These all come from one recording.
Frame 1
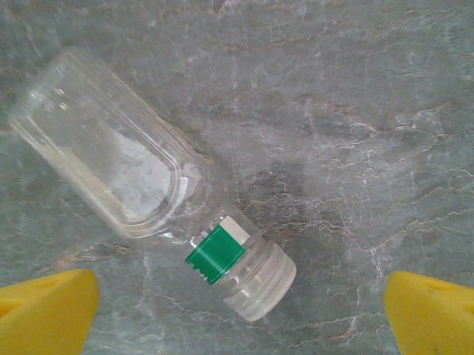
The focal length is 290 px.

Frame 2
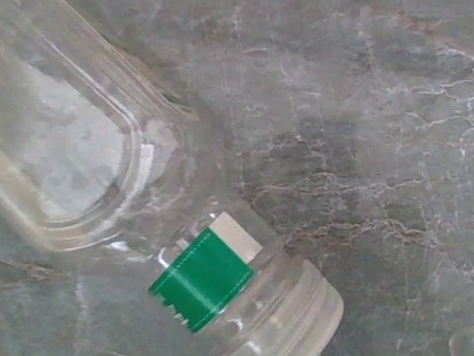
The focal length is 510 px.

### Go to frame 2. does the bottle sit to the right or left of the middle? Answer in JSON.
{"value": "left"}

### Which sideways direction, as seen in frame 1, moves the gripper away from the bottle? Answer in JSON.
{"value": "right"}

